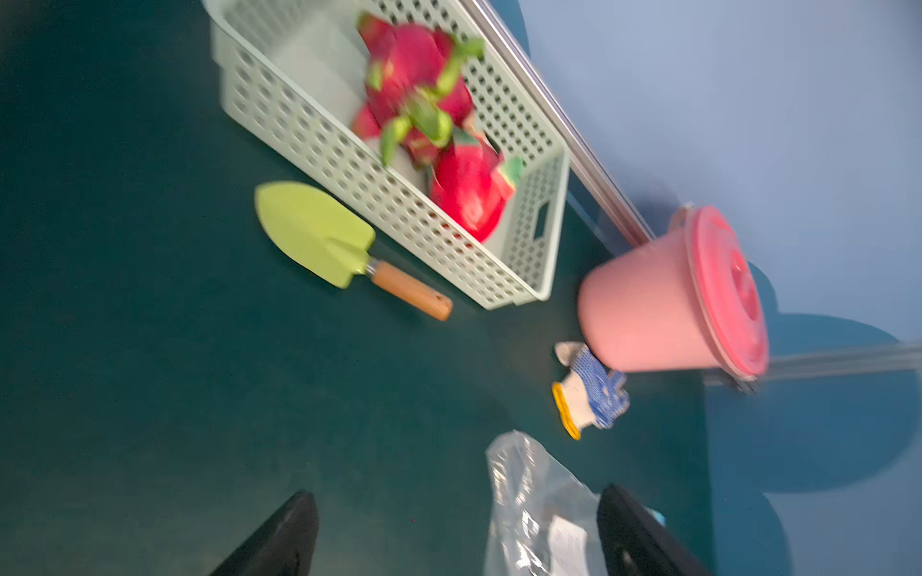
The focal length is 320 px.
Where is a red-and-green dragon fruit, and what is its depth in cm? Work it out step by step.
Position in the image: (475, 178)
Opposite edges: (435, 161), (506, 202)
Span in the image = √((506 - 435)² + (202 - 161)²) = 82 px
Actual span ≈ 8.2 cm
Distance from the camera = focal length × actual span / span in the image = 320 × 8.2 / 82 = 32.0 cm
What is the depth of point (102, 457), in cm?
18.4
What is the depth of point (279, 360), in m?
0.25
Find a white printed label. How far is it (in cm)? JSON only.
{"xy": [568, 536], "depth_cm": 37.3}
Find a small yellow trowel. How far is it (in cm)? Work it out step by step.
Position in the image: (312, 226)
Opposite edges: (329, 282), (371, 227)
Span in the image = √((371 - 329)² + (282 - 227)²) = 69 px
Actual span ≈ 6.3 cm
Distance from the camera = focal length × actual span / span in the image = 320 × 6.3 / 69 = 29.2 cm
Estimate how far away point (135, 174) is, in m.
0.22
